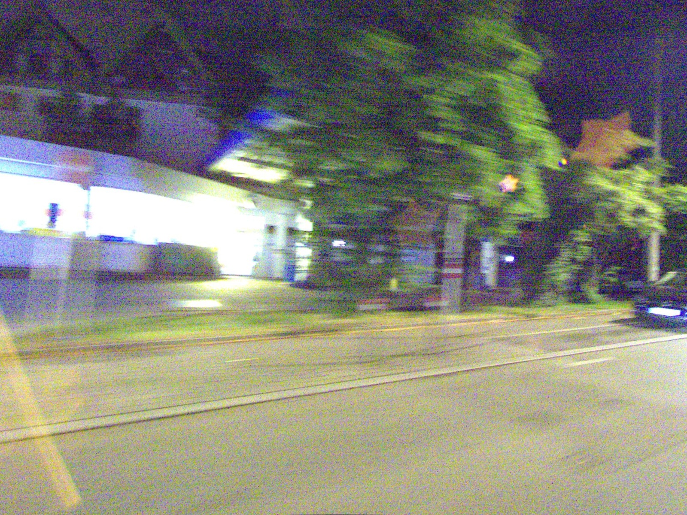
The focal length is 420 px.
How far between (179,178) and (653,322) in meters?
16.3

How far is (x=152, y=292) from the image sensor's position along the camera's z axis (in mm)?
11953

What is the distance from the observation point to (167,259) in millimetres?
16635

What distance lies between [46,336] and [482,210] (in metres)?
7.95

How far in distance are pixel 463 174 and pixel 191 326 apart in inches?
215

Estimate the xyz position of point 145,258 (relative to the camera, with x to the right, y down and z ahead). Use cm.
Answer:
(-773, 5, 1642)

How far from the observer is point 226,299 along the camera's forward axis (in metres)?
11.6

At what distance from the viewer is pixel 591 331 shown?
29.0 ft

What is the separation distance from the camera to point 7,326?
7345 millimetres

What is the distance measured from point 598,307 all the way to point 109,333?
521 inches

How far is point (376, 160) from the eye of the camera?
658 cm

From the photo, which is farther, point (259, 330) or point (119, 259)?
point (119, 259)

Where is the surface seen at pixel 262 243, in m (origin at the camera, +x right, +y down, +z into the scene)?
(-4.16, -0.71, 21.68)

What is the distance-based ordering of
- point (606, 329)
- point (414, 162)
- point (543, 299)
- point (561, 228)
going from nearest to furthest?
point (414, 162)
point (606, 329)
point (561, 228)
point (543, 299)

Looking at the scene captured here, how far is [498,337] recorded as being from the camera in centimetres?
786

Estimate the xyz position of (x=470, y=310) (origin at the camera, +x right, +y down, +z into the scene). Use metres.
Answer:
(3.24, 1.30, 10.80)

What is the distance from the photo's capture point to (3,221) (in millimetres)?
14047

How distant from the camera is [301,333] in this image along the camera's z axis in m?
7.75

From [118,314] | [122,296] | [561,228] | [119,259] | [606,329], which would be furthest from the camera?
[119,259]

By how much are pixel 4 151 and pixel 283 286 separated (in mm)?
9654

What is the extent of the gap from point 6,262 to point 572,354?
16650mm

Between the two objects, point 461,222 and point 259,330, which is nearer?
point 259,330

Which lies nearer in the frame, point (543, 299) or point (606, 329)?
point (606, 329)
